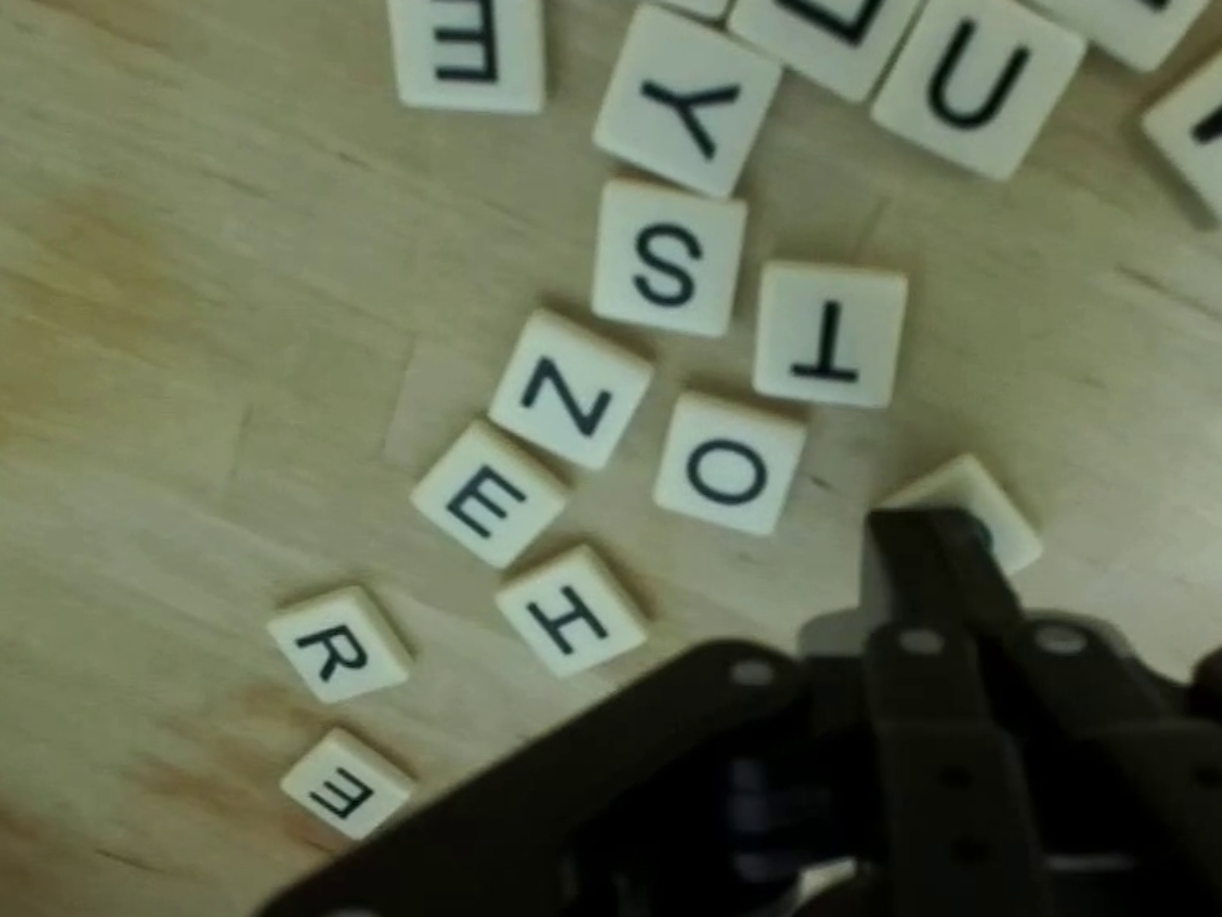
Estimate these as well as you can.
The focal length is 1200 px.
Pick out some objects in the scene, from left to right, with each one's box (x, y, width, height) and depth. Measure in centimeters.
white letter tile: [267, 587, 145, 117]; 20.0 cm
white letter tile: [282, 730, 133, 110]; 21.7 cm
white letter tile: [412, 422, 157, 147]; 18.0 cm
white letter tile: [489, 310, 164, 159]; 16.8 cm
white letter tile: [497, 546, 151, 131]; 18.8 cm
white letter tile: [592, 180, 154, 156]; 15.6 cm
white letter tile: [594, 5, 187, 192]; 14.6 cm
white letter tile: [654, 392, 153, 144]; 17.1 cm
white letter tile: [753, 262, 154, 146]; 15.8 cm

